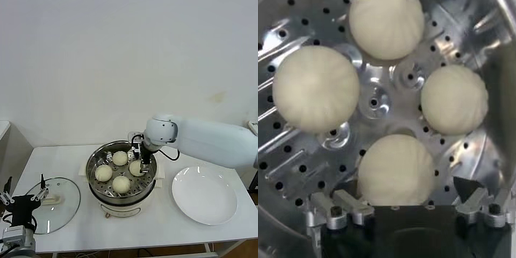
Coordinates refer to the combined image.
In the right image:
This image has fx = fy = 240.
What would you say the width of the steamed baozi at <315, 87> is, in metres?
Measured across, the steamed baozi at <315, 87> comes to 0.070 m.
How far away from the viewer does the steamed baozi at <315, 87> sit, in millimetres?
Looking through the camera, the steamed baozi at <315, 87> is about 190 mm away.
